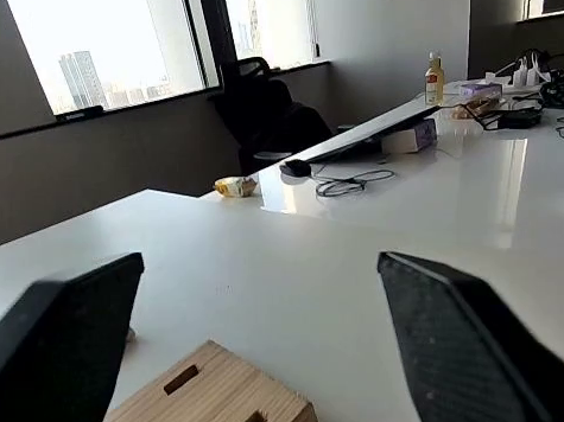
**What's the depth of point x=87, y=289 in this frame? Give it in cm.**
The camera is 7 cm from point x=87, y=289.

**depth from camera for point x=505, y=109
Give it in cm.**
It's 112 cm away.

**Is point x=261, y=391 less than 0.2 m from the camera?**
Nope

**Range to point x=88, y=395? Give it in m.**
0.07 m from the camera.

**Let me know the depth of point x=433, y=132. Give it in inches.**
38 in or so.

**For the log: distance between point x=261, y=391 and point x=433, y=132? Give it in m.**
Around 0.86 m.

